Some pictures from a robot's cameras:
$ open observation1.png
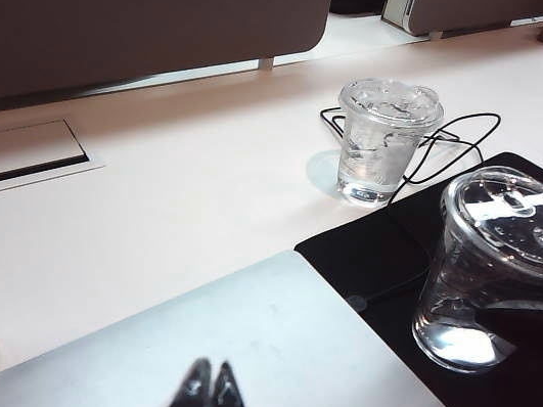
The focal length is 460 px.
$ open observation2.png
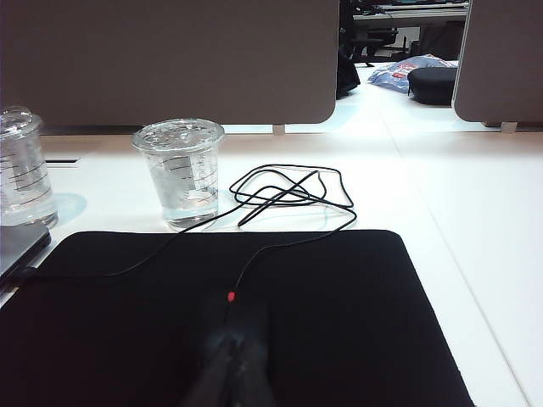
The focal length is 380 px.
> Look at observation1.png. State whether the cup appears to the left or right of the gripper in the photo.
Right
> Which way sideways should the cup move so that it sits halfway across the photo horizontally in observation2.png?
Right
